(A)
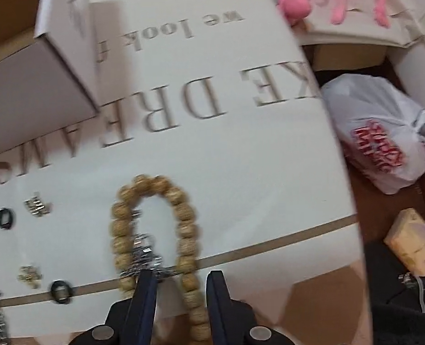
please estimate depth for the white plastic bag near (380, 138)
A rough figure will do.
~46 centimetres.
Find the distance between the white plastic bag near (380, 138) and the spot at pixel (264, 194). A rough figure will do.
~43 centimetres.
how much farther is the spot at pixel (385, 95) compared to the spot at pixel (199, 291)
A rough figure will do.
~38 centimetres.
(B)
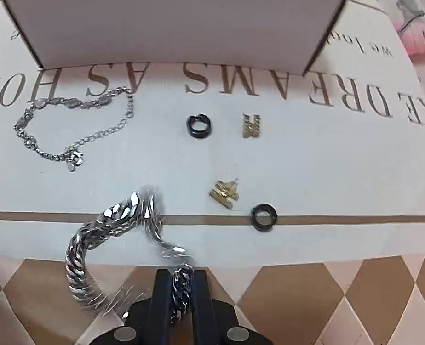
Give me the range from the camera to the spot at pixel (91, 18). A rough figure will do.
~13 centimetres.
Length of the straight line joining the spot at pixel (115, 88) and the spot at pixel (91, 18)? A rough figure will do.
~5 centimetres.
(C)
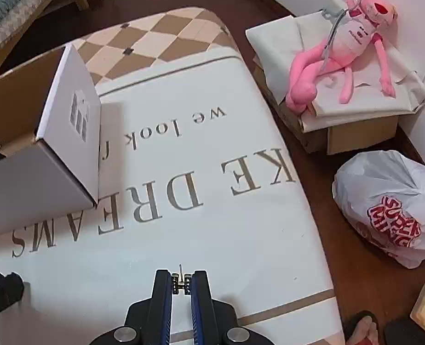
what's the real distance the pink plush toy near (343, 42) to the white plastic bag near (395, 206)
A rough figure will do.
~42 centimetres.
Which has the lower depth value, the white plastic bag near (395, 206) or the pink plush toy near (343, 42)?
The white plastic bag.
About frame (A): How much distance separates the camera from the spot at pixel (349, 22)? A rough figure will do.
~51 centimetres.
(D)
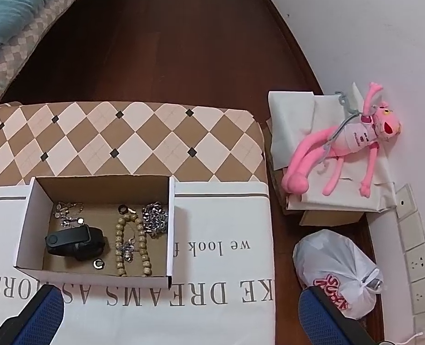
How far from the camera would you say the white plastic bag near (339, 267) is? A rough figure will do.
~69 centimetres.
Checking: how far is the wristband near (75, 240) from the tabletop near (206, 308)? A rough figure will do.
~18 centimetres.
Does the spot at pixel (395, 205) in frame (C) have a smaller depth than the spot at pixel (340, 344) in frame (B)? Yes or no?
No.
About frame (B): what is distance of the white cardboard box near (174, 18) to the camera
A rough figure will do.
~14 centimetres.
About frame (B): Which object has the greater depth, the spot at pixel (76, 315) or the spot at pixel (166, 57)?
The spot at pixel (166, 57).
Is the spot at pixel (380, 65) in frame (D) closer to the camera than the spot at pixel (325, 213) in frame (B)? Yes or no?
No.
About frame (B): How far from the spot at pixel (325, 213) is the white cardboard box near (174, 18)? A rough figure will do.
~13 centimetres.
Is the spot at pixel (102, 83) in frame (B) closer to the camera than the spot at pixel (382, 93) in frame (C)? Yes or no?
Yes.
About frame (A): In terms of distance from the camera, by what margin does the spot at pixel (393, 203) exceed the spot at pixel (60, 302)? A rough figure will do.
~48 centimetres.
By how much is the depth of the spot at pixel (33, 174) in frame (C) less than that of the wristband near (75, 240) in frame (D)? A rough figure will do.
15 centimetres.
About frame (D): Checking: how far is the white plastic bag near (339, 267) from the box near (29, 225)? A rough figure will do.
~72 centimetres.
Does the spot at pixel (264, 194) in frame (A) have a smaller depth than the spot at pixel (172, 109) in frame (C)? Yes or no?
Yes.
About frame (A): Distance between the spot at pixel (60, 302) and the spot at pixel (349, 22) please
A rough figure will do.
~68 centimetres.
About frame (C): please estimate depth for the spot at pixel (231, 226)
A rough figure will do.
~17 centimetres.
